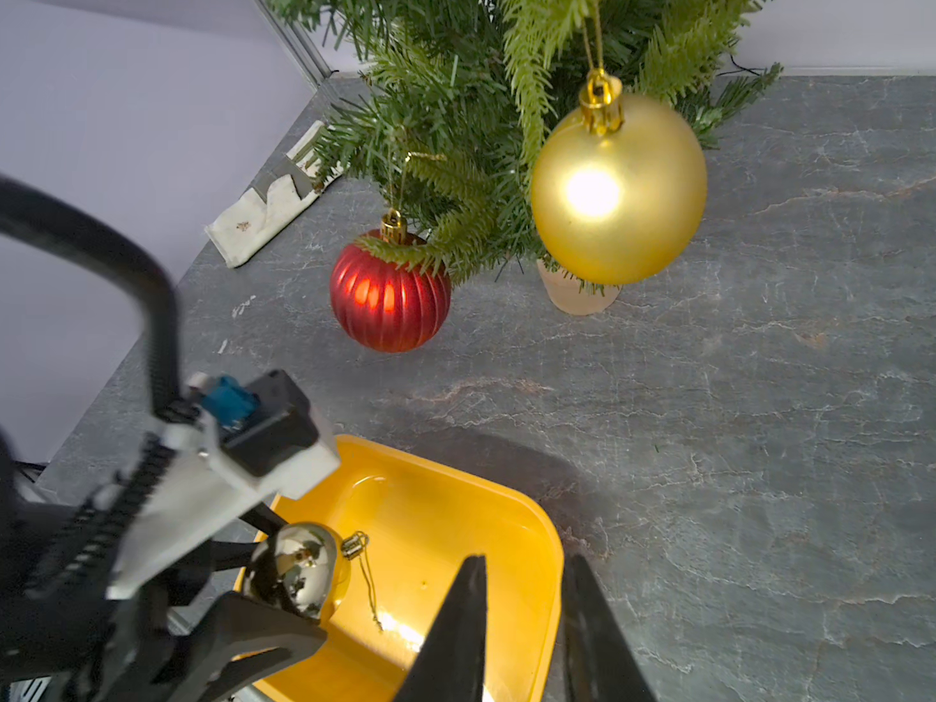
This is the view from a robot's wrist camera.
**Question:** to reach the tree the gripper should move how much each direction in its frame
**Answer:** left: 2.6 centimeters, then up: 11.5 centimeters, then forward: 16.8 centimeters

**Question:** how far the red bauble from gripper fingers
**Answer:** 13.3 centimeters

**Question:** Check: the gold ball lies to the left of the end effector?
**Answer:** no

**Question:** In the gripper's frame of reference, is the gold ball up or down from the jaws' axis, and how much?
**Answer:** up: 6.9 centimeters

